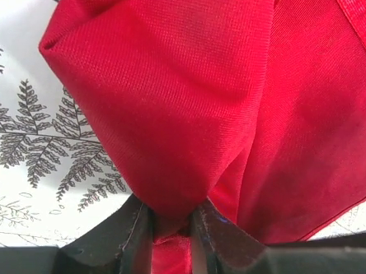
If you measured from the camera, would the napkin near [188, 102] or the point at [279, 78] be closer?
napkin near [188, 102]
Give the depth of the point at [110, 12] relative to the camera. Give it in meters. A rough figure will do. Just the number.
0.09
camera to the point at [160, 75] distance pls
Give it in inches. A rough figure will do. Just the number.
4
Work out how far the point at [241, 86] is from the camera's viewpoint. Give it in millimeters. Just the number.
102
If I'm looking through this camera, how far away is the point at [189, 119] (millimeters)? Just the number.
101
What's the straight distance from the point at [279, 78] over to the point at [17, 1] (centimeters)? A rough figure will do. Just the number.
9
